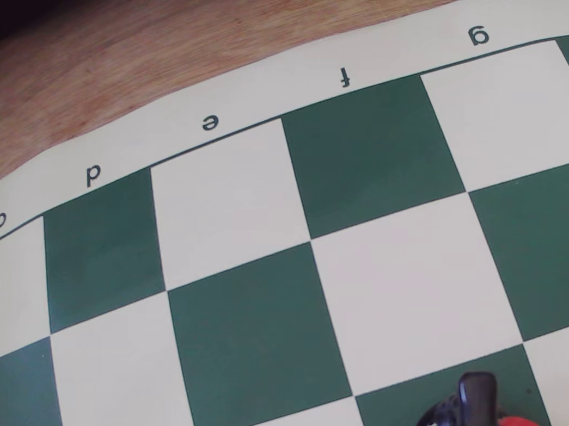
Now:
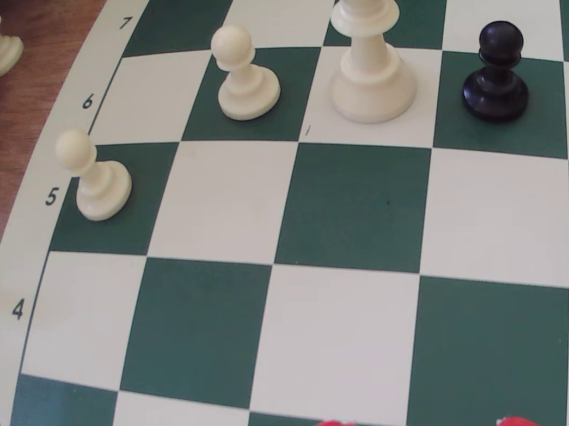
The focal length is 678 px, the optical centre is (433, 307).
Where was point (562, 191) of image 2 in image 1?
out of view
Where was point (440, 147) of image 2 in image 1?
out of view
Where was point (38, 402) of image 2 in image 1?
out of view
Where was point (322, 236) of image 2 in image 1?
out of view
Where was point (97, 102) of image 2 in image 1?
out of view
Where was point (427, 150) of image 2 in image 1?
out of view
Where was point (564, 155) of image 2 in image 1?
out of view
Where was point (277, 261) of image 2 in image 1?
out of view
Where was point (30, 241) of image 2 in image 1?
out of view
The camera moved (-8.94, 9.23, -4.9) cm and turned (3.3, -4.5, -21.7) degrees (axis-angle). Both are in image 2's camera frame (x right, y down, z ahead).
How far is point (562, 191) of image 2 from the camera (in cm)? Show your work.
Same point in image 1: out of view, so can't triangulate
Depth by eye ≈ 17.3 cm
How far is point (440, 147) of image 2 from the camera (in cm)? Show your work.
Same point in image 1: out of view, so can't triangulate
Depth by eye ≈ 17.7 cm
